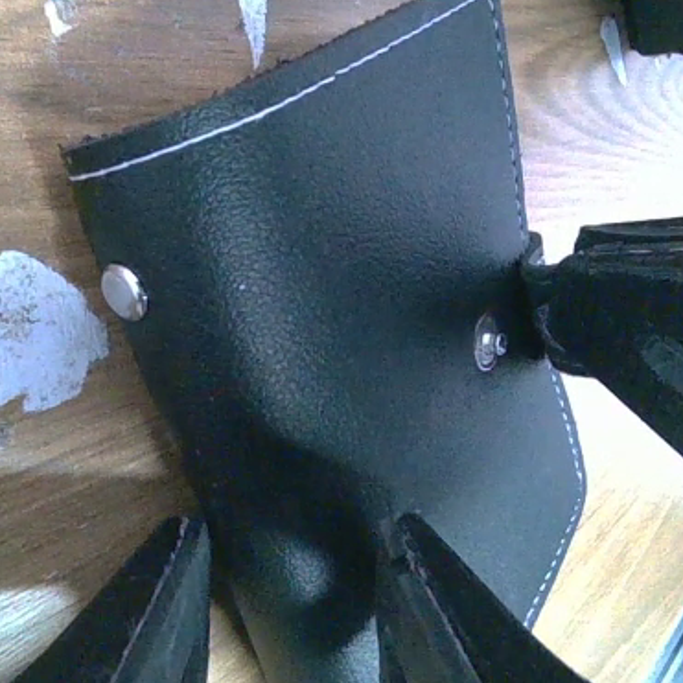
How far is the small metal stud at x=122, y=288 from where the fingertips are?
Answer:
approx. 4.4 centimeters
